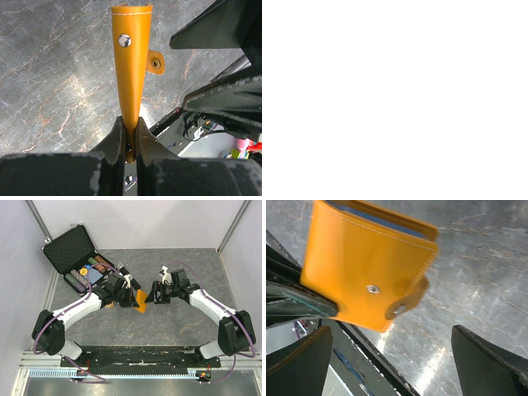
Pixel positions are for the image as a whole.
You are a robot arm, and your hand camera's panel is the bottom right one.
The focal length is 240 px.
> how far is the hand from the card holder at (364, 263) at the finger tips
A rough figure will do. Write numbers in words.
Four centimetres
